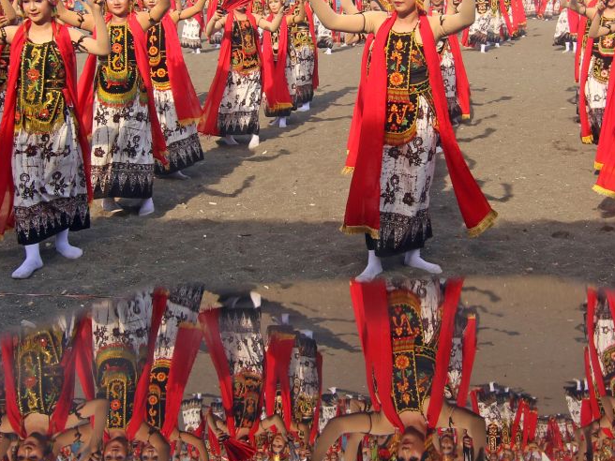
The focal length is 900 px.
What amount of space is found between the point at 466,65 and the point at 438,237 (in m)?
12.4

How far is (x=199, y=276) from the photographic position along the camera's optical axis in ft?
19.5

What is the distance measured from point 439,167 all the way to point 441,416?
5.63 m

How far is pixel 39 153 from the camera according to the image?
6038 millimetres

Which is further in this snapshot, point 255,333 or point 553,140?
point 553,140

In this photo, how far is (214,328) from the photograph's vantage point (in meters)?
4.94

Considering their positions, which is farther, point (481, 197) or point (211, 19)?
point (211, 19)

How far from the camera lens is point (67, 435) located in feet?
12.1

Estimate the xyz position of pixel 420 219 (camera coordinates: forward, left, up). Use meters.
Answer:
(5.64, -0.71, 0.07)

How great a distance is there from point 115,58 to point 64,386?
359cm

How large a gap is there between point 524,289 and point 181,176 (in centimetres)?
437

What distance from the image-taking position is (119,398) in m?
3.99

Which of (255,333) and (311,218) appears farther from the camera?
(311,218)

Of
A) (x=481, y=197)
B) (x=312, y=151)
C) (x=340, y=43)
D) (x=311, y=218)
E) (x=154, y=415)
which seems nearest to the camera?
(x=154, y=415)

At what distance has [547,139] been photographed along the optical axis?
1022cm

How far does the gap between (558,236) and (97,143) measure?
12.0ft

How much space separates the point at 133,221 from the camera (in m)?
7.37

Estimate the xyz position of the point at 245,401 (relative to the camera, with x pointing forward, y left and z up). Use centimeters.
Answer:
(395, 27, -74)

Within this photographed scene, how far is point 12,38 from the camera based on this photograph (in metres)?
5.98

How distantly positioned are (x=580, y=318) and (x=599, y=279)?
749mm

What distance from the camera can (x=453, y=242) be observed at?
6422 mm

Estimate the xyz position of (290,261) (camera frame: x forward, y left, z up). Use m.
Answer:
(6.20, 0.12, -0.21)

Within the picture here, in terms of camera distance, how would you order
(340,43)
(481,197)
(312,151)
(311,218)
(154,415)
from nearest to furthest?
(154,415)
(481,197)
(311,218)
(312,151)
(340,43)
